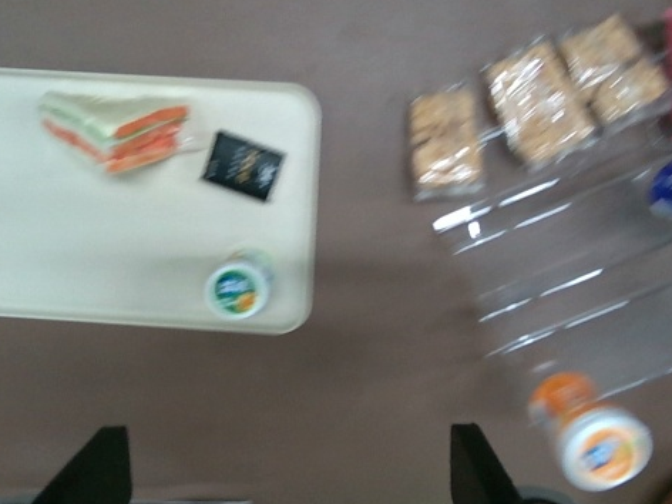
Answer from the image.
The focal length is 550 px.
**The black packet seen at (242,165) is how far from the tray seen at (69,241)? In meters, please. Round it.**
About 0.22m

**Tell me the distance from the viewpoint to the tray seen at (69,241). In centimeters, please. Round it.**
About 60cm

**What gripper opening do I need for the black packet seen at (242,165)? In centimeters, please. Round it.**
About 7cm

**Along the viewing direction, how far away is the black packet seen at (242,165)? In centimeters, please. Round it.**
About 55cm

